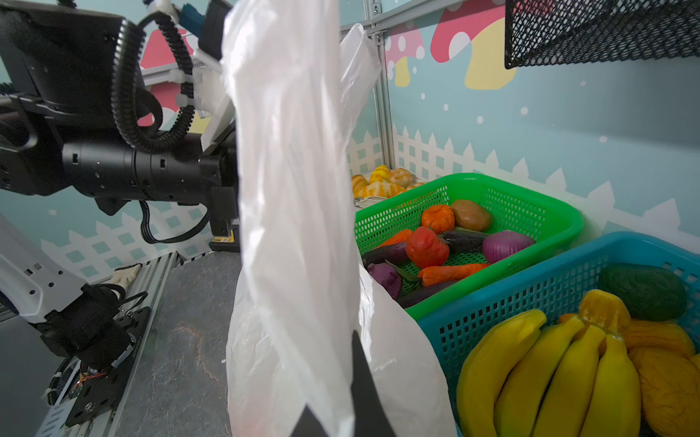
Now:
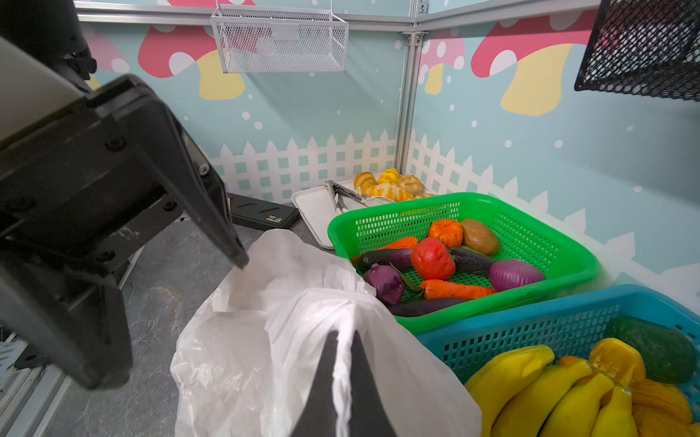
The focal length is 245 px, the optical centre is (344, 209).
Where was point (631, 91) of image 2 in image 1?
[550, 62]
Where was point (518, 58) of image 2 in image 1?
[471, 37]
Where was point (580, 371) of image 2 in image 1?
[574, 327]
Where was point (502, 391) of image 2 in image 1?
[500, 361]
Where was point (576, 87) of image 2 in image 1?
[507, 66]
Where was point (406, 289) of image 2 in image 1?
[404, 282]
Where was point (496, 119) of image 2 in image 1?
[464, 98]
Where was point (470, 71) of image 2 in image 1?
[431, 58]
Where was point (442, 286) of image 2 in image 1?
[438, 272]
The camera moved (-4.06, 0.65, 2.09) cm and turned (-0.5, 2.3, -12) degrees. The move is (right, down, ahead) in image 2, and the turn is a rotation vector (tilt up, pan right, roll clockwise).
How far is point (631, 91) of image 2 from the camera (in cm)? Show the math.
In image 1: (550, 62)
Lens distortion: small, but non-square pixels can throw off triangulation
Depth by eye ≈ 19.6 cm
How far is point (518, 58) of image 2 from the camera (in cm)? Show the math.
In image 1: (471, 37)
Lens distortion: small, but non-square pixels can throw off triangulation
Depth by eye ≈ 44.4 cm
